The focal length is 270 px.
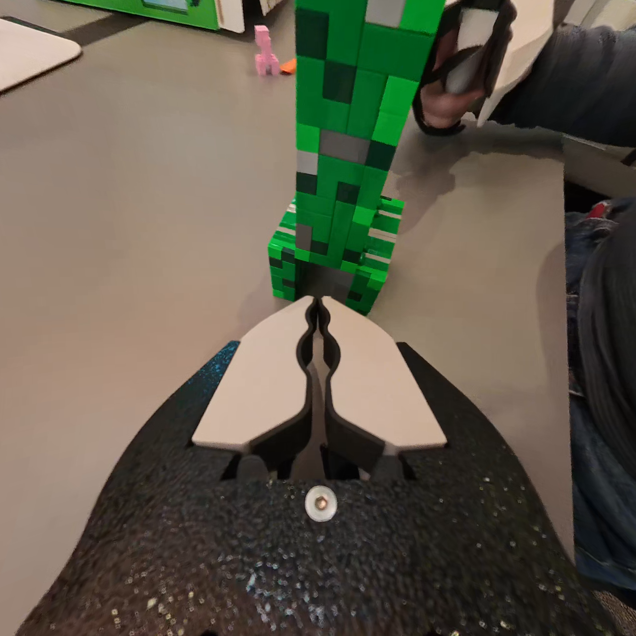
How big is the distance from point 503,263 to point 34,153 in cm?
40.3

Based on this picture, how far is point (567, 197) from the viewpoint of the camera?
39.4 cm

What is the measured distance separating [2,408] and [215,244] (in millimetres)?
147

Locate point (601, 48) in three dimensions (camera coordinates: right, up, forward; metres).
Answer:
(0.248, 0.237, 0.234)

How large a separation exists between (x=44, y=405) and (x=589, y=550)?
16.39 inches

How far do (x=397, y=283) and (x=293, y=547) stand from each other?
17.8cm

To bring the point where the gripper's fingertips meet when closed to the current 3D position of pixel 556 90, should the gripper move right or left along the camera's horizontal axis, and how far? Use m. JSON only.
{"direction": "right", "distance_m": 0.226}

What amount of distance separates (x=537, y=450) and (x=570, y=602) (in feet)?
0.470

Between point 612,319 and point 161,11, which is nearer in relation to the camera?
point 612,319

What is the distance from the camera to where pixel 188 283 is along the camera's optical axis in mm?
182

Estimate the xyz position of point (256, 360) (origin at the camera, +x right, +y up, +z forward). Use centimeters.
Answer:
(-2.0, -1.4, 8.7)

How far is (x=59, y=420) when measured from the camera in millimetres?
137

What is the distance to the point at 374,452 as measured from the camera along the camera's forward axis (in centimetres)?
6.6

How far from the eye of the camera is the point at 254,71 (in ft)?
1.079

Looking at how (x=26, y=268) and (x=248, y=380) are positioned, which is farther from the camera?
(x=26, y=268)

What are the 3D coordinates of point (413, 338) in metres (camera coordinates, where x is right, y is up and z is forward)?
(0.064, -0.014, 0.179)

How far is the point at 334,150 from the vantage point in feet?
0.287

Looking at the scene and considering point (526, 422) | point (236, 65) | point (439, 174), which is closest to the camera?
point (526, 422)

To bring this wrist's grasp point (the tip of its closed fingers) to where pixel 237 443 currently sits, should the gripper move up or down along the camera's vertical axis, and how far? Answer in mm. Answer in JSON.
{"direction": "down", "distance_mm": 39}

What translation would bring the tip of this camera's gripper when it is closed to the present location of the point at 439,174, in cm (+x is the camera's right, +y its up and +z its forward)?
(12.1, 13.4, 12.2)

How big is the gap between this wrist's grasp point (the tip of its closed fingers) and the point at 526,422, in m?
0.143

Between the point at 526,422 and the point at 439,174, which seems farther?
the point at 439,174

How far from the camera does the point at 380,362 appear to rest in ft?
0.286

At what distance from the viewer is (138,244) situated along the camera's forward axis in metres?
0.193

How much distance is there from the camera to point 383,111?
2.96 inches

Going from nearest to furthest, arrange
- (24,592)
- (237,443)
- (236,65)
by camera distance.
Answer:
(237,443) < (24,592) < (236,65)

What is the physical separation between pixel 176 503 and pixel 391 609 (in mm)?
41
